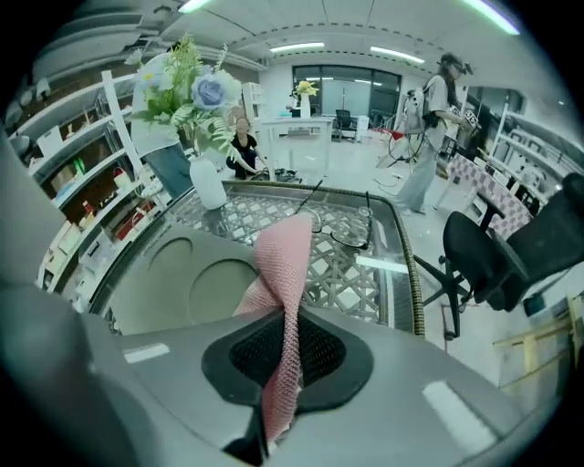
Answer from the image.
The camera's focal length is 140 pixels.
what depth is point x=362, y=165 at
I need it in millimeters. 2178 mm
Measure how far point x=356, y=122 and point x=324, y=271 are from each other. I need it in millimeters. 5205 mm
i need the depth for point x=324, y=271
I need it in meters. 0.20 m
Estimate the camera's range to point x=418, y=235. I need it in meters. 1.04 m
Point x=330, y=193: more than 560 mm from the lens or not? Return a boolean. false
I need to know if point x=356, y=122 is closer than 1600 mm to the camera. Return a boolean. false
